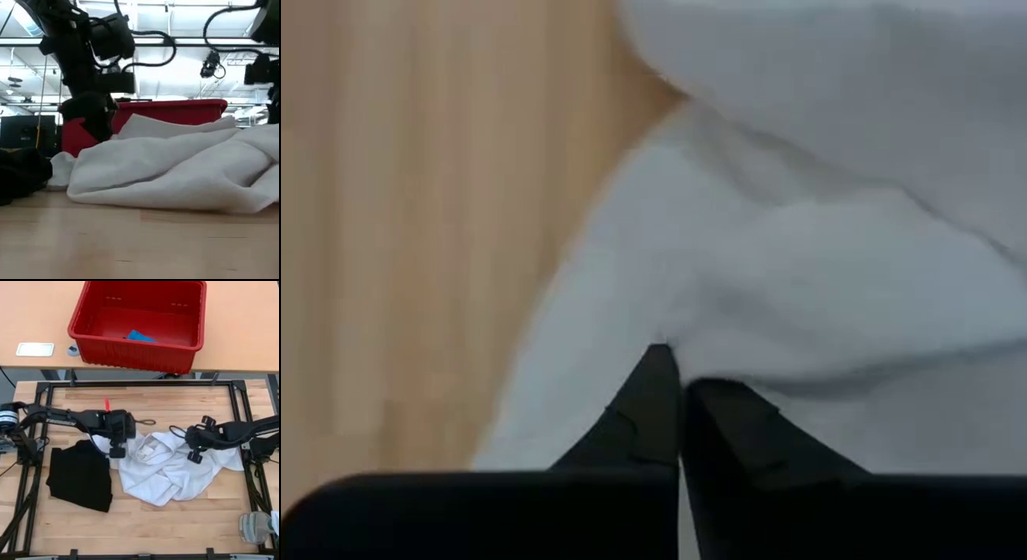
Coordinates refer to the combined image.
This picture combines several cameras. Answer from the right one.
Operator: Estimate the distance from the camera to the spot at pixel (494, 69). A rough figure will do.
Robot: 7 in
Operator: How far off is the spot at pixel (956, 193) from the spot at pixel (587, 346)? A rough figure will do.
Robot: 5 in
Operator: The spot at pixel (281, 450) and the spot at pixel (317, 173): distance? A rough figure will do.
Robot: 4 in
